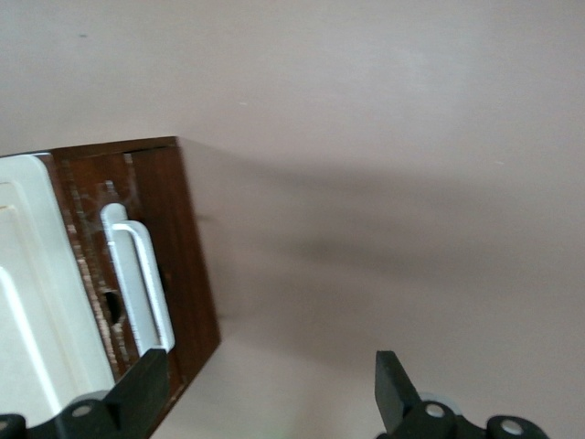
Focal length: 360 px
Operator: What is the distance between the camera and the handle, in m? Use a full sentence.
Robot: Seen from the camera, the handle lies at a depth of 0.410 meters.
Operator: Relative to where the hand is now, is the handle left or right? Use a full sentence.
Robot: Relative to the end effector, the handle falls on the left.
